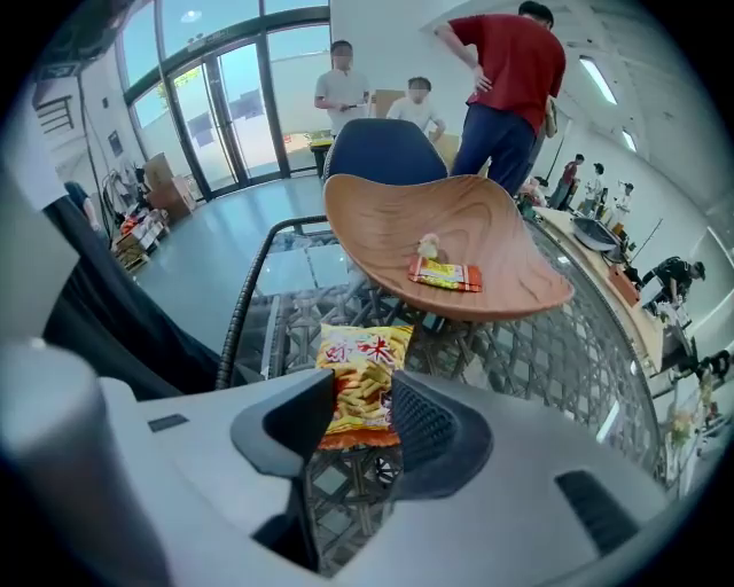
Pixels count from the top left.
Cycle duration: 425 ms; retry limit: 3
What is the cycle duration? The cycle duration is 425 ms.
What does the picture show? A gripper reaches over a woven glass-topped table towards a snack packet, with a wooden bowl just beyond and people in the background.
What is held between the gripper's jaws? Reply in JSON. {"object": "yellow snack packet"}
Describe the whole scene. A bright indoor space with large glass doors is seen through a wide-angle lens above a gripper. A curved wooden bowl and snack packets are on a dark woven table with a glass top, with a dark blue chair behind it. Several people stand or sit around the room, and a long cluttered table runs along the right.
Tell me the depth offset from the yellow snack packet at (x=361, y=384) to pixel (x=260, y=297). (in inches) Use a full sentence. Subtracting the depth of the yellow snack packet at (x=361, y=384) from that of pixel (x=260, y=297) gives 4.1 inches.
